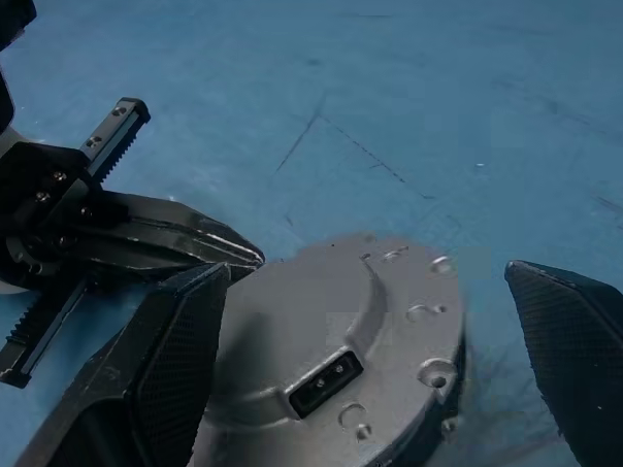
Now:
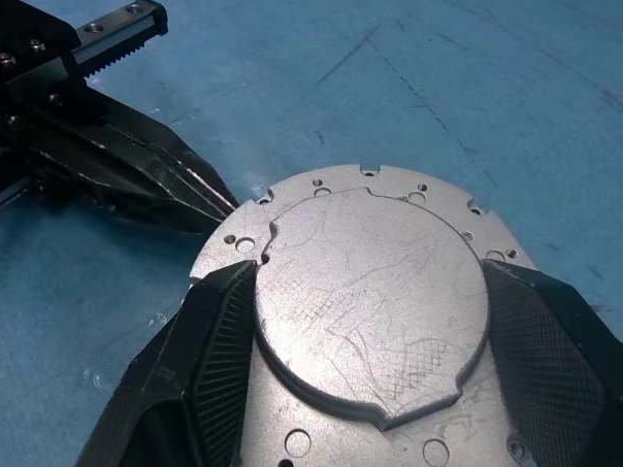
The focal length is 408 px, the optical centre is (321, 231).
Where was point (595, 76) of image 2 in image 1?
[536, 91]
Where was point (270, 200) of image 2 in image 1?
moved
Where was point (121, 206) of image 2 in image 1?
moved
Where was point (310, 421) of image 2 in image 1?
out of view
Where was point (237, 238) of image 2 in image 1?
hidden
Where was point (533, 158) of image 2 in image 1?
[492, 188]
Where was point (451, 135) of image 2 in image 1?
[410, 186]
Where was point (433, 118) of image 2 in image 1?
[391, 173]
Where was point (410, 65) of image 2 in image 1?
[360, 128]
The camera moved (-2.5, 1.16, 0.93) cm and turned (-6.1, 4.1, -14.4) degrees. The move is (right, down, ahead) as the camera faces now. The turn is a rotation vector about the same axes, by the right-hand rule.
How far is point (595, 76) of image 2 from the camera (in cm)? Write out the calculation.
Match in image 1: (536, 91)
Lens distortion: small
With the camera's turn undone = (536, 91) rotated by (6.1, -4.1, 14.4) degrees = (540, 103)
Parallax in x = 540 - 595 = -55 px
Pixels from centre = 540 - 321 = 219 px
Depth = (focal length * move right - pixels from centre * move ahead) / parallax = (408 * (-2.5) - 219 * 0.93) / (-55) = (-1020 - 203.67) / (-55) = -1223.67 / (-55) = 22.2 cm
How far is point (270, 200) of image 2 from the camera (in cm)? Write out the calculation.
Match in image 1: it moved, so can't triangulate
Depth by eye ≈ 12.0 cm
